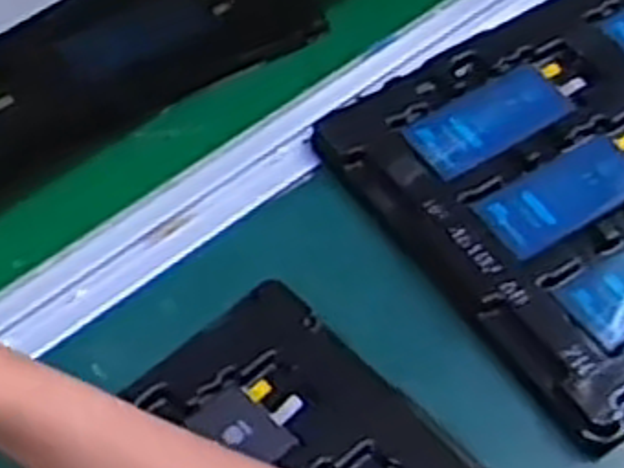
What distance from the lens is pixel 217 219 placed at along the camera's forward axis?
0.688 meters

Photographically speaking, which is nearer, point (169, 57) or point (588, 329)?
point (588, 329)

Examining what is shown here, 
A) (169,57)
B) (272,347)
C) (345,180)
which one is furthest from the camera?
(169,57)

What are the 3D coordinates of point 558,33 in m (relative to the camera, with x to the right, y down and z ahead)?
(0.143, -0.116, 0.732)

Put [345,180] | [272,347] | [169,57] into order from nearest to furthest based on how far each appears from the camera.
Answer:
1. [272,347]
2. [345,180]
3. [169,57]

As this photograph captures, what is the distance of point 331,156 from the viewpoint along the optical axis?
2.264 ft

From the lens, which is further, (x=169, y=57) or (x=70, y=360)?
(x=169, y=57)

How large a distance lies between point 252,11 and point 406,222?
211 mm

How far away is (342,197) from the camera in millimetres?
690

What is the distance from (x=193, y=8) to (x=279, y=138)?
0.106m

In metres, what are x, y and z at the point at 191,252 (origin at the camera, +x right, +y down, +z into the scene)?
(-0.065, 0.010, 0.680)

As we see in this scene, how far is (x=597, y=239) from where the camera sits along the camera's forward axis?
2.162 feet

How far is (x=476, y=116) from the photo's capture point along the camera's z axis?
70.3 cm

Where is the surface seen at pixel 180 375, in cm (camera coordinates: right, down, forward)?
(-6.2, 6.6, 59.3)

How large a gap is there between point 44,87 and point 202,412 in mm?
250

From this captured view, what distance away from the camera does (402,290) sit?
66.5 centimetres

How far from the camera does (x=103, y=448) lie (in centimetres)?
47.8

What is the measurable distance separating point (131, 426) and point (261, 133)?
27.6 centimetres

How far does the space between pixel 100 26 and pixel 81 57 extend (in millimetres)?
22

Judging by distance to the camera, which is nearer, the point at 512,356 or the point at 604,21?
the point at 512,356

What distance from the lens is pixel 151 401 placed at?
584 millimetres

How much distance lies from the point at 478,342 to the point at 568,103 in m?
0.157

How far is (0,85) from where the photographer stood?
0.718 metres
